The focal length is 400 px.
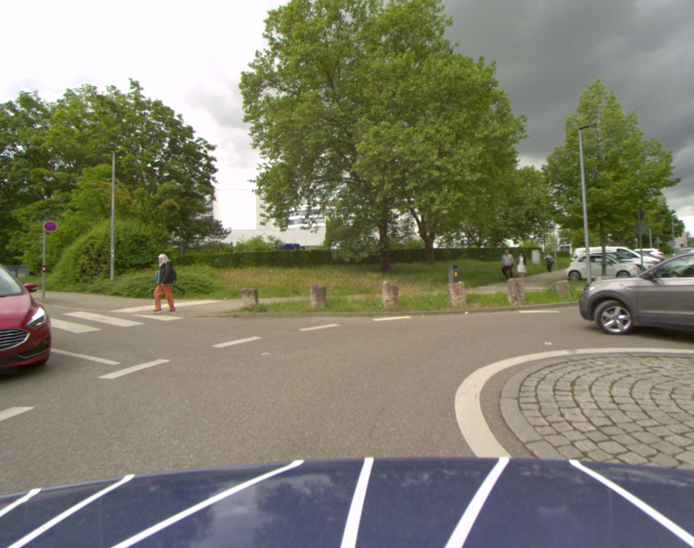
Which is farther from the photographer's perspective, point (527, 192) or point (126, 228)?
point (527, 192)

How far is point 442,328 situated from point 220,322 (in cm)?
584

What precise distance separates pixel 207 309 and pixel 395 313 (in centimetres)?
634

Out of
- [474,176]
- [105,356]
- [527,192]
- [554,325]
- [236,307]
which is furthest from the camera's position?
[527,192]

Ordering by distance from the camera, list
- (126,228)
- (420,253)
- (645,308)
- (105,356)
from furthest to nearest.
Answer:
(420,253), (126,228), (105,356), (645,308)

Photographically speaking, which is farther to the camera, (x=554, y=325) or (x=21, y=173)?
(x=21, y=173)

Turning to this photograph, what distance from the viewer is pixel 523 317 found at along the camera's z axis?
9.70m

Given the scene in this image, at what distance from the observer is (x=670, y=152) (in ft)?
50.1

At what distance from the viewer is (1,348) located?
5.31 m

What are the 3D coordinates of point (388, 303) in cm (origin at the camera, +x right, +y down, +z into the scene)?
(121, 80, 1096)

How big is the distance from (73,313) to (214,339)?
7.06 m

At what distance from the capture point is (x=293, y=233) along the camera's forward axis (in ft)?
216

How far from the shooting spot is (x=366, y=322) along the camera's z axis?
10.3 meters

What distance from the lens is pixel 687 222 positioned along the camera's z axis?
7423cm

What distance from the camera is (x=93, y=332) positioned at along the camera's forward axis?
9.89 m

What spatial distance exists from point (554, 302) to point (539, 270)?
62.4ft

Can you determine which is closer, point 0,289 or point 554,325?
point 0,289

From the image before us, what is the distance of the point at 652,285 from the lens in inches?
252

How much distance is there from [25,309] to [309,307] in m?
6.49

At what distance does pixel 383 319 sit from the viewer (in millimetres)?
9978

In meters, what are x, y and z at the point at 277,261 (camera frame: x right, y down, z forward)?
(-5.24, -1.06, 31.27)

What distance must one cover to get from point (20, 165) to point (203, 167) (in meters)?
12.3

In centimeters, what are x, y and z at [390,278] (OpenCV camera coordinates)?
(231, 18, 2052)
